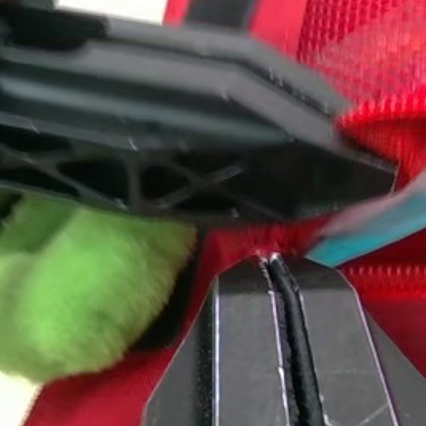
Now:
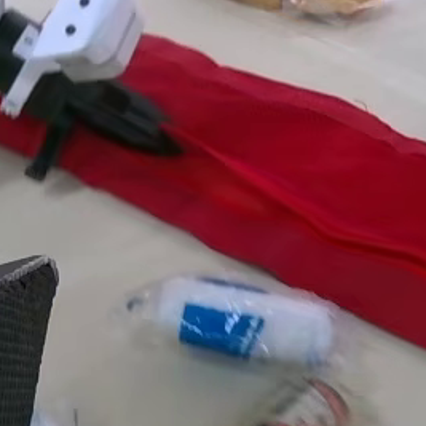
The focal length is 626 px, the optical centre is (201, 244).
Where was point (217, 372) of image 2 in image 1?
out of view
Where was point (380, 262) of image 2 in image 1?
out of view
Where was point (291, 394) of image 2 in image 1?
out of view
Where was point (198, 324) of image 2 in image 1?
out of view
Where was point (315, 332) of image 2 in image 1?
out of view
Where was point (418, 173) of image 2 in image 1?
out of view
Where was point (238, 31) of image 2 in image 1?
out of view
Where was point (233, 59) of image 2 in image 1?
out of view
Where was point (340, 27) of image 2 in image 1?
out of view
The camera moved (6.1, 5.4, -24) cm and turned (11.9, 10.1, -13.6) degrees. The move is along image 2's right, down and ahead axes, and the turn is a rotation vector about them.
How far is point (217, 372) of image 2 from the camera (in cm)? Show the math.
Match in image 1: out of view, so can't triangulate
Estimated depth ≈ 29.7 cm
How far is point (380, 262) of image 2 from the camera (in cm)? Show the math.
Match in image 1: out of view, so can't triangulate
Estimated depth ≈ 34.7 cm
